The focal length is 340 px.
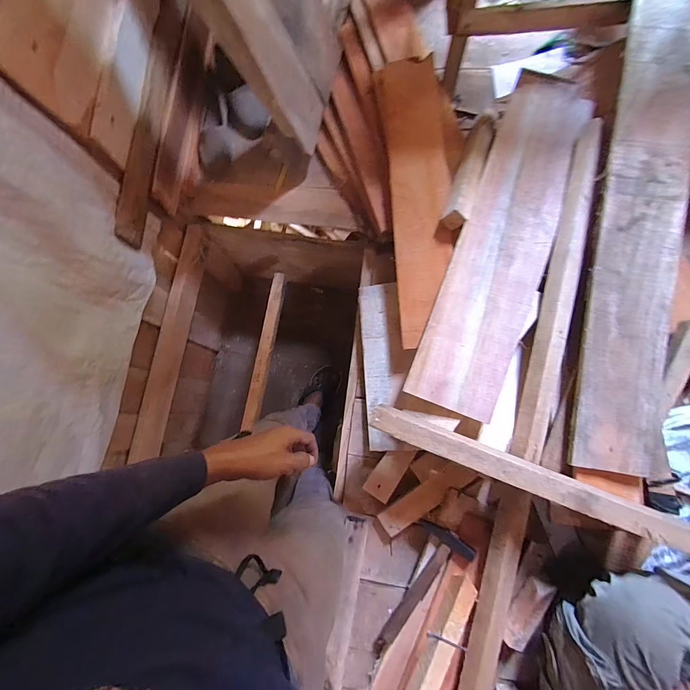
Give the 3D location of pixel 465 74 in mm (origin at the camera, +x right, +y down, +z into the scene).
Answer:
(318, -715, 889)

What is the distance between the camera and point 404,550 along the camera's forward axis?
75.9 centimetres

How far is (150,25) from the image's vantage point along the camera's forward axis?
0.714m

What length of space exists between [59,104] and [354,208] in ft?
1.926

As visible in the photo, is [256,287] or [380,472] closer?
[380,472]

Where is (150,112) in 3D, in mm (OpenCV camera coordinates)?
(-432, -518, 750)

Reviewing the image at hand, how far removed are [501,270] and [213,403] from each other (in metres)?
1.096

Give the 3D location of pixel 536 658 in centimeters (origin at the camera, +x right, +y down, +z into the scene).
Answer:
(36.3, 59.6, 63.9)

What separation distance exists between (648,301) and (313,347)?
95.0cm

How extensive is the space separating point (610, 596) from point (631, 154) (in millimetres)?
765

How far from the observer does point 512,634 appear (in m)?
0.650

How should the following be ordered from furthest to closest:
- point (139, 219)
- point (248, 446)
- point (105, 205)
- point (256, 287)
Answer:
point (256, 287) > point (139, 219) > point (105, 205) > point (248, 446)

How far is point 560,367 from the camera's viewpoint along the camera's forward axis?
0.683 m

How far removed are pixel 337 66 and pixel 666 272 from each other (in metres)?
0.848

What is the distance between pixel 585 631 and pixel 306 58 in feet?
3.863

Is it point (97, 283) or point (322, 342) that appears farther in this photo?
point (322, 342)

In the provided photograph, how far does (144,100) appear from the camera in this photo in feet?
2.385

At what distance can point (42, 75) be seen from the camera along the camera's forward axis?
519mm

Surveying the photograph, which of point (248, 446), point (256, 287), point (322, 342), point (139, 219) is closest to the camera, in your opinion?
point (248, 446)

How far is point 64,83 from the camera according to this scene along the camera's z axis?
0.552 meters

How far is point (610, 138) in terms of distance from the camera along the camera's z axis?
2.087ft

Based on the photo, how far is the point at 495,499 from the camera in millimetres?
709

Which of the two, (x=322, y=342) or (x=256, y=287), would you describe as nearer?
(x=322, y=342)
